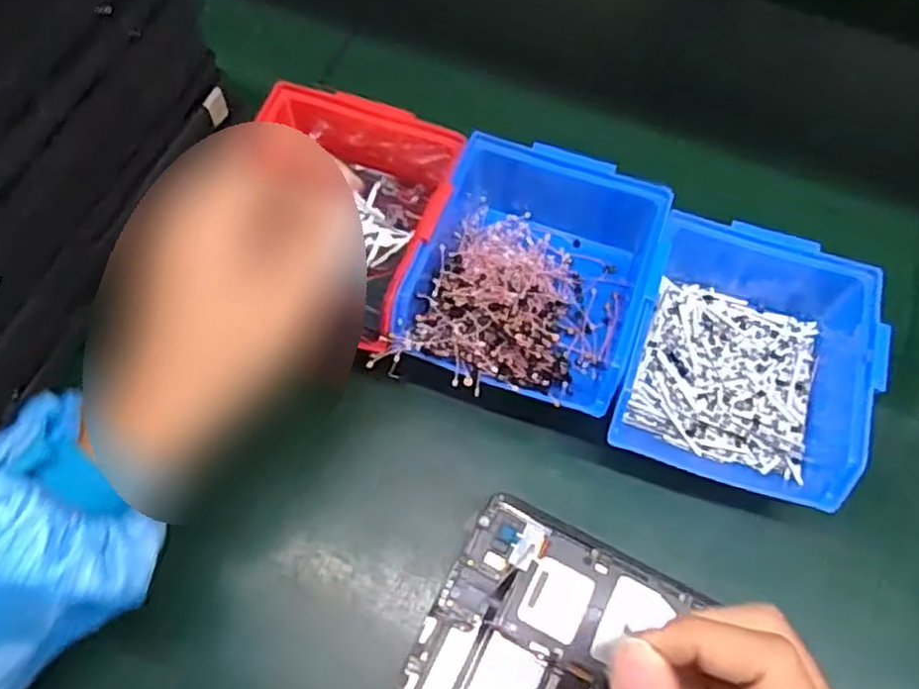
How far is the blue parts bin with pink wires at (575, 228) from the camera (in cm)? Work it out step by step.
Endpoints: (568, 152), (496, 387)
True span ≈ 14.3 cm
Span in the image = √((568 − 496)² + (387 − 152)²) = 246 px
Focal length ≈ 740 px
Distance from the camera = focal length × true span ÷ span in the image = 740 × 14.3 ÷ 246 = 43.0 cm
